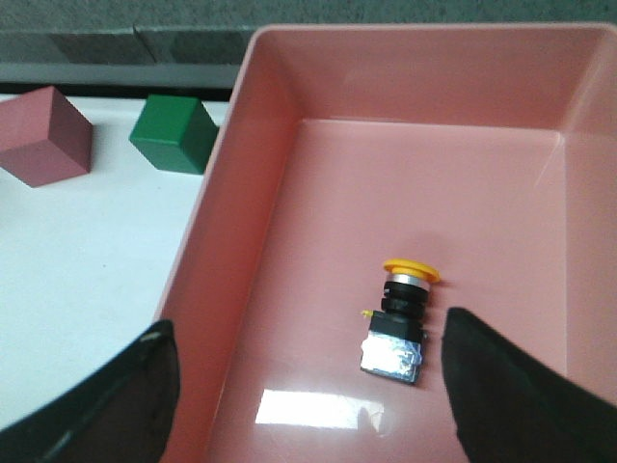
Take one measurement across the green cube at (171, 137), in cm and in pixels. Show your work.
Real span ≈ 6.7 cm
Edge pixels: (161, 168), (186, 98)
Span in pixels = √((186 − 161)² + (168 − 98)²) = 74 px
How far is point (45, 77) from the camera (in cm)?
47.8
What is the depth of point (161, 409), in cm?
10.0
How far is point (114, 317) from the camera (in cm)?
37.2
